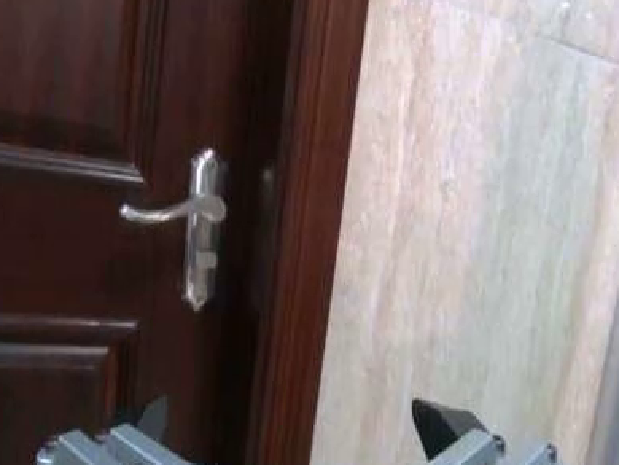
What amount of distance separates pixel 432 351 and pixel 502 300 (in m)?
0.114

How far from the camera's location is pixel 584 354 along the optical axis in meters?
0.783

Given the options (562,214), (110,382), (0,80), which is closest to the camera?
(0,80)

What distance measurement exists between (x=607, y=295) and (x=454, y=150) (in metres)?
0.324

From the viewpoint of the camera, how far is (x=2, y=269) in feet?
1.776

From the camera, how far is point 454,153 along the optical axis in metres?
0.641

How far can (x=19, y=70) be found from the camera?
52.7cm

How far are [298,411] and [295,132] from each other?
22.9cm

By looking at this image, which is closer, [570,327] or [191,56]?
[191,56]

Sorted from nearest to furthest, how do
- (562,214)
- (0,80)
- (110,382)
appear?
(0,80) < (110,382) < (562,214)

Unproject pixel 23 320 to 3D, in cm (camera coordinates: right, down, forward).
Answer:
(-32.5, 7.5, 55.7)

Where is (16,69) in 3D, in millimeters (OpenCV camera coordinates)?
(-312, -130, 525)

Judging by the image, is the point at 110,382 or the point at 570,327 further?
the point at 570,327

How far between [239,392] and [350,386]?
0.133 meters

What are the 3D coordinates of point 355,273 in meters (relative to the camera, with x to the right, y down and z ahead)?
(0.051, 0.035, 0.606)

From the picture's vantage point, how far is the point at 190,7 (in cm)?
58.6

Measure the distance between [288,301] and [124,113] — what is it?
245 mm

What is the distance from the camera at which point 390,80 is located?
591 millimetres

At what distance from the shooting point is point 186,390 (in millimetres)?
642

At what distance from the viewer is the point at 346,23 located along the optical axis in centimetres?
54.1

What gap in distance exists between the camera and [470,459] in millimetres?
142

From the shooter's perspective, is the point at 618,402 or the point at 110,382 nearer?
the point at 110,382

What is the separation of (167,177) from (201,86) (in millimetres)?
89
